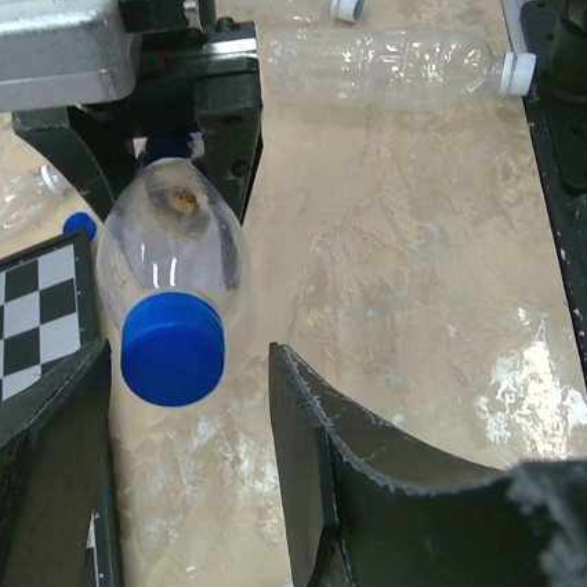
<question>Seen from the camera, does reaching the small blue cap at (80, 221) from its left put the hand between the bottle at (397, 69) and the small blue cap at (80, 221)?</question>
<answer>No</answer>
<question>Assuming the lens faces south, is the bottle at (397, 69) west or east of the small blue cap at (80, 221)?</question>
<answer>West</answer>
